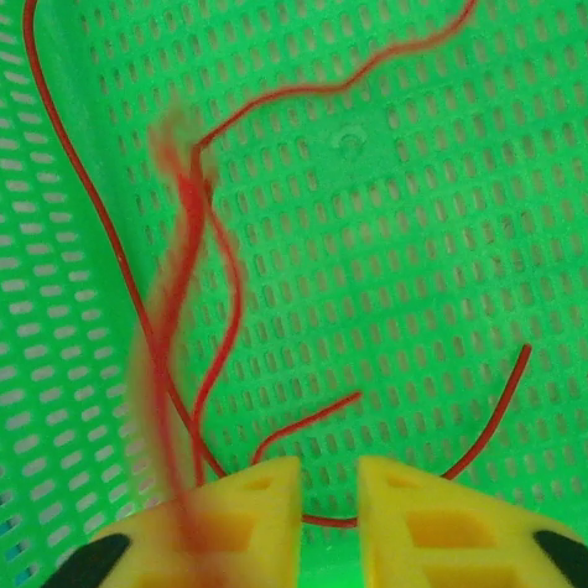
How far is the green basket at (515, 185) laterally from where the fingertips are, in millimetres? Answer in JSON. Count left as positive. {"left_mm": -63}
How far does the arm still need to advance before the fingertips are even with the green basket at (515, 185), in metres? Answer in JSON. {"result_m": 0.095}
